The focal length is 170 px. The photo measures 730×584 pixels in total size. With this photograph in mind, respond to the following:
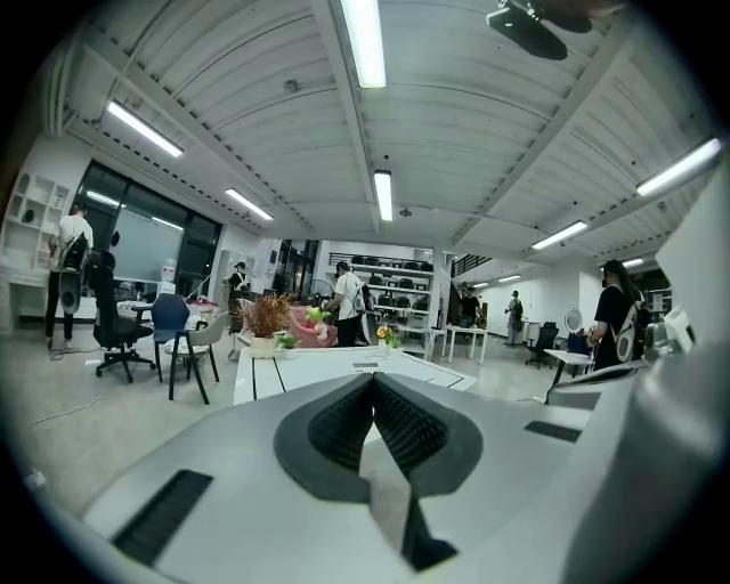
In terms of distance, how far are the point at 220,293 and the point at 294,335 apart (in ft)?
9.649

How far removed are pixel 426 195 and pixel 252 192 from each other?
321.3 centimetres

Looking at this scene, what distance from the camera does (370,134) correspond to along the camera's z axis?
150.6cm

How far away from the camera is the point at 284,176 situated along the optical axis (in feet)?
7.572

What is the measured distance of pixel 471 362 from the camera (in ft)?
10.420

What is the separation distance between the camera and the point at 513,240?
10.311 ft

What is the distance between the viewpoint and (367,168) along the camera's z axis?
182.0 cm

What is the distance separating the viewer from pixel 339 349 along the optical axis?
2.791ft

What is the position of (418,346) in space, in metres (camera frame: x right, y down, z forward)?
(1.167, 1.277, 3.774)

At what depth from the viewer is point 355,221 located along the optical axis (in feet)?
12.206

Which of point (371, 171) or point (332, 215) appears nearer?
point (371, 171)

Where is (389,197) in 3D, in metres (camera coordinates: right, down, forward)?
(0.303, -1.263, 2.165)

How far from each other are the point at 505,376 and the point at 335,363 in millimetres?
3250

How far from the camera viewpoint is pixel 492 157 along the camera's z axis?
1.445m

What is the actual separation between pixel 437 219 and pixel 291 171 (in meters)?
2.743

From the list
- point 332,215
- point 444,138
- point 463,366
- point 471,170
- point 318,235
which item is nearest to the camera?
point 444,138

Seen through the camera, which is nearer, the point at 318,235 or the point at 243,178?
the point at 243,178

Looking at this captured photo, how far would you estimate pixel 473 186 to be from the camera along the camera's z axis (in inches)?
79.37

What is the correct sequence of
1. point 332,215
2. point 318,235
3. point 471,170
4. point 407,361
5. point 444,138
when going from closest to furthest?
point 407,361
point 444,138
point 471,170
point 332,215
point 318,235

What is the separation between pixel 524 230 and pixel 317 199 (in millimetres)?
4176

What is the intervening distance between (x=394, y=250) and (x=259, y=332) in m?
4.565

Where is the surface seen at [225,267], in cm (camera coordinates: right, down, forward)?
(-344.0, -56.5, 347.6)

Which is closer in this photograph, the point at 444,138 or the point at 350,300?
the point at 444,138
